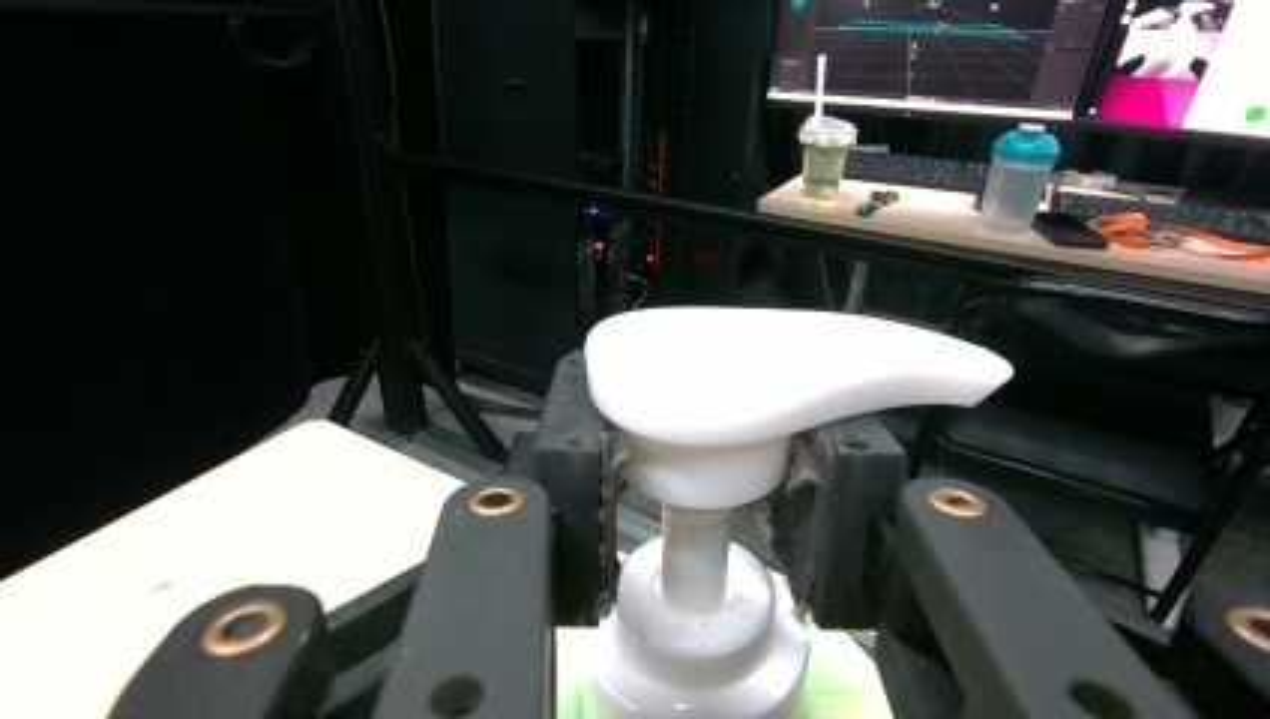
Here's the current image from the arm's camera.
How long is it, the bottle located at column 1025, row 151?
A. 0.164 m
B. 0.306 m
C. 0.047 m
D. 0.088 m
A
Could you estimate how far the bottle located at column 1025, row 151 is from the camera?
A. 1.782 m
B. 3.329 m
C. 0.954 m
C
